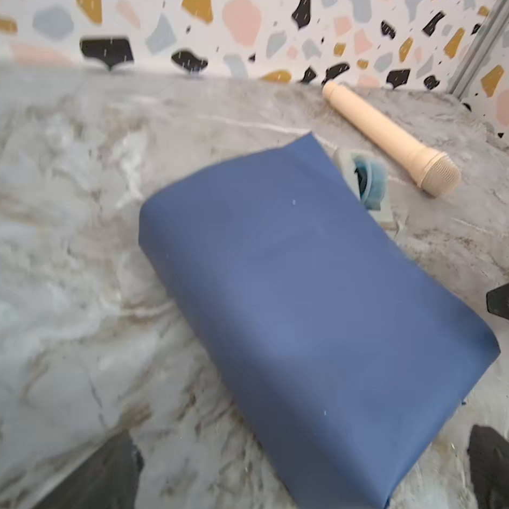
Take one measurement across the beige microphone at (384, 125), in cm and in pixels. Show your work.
Actual size ≈ 21.3 cm
Edges: (340, 84), (452, 189)
Size in the image = √((452 - 340)² + (189 - 84)²) = 154 px
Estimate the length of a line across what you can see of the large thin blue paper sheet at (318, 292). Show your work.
Actual size ≈ 19.9 cm
Edges: (238, 158), (417, 457)
Size in the image = √((417 - 238)² + (457 - 158)²) = 348 px
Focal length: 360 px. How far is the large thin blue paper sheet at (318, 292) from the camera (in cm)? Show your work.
Depth = focal length · actual size / size in the image = 360 · 19.9 / 348 = 20.6 cm
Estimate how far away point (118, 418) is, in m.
0.211
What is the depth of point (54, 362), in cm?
21.8
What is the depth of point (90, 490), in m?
0.074
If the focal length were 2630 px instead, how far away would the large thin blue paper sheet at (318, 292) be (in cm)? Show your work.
Depth = focal length · actual size / size in the image = 2630 · 19.9 / 348 = 150.4 cm
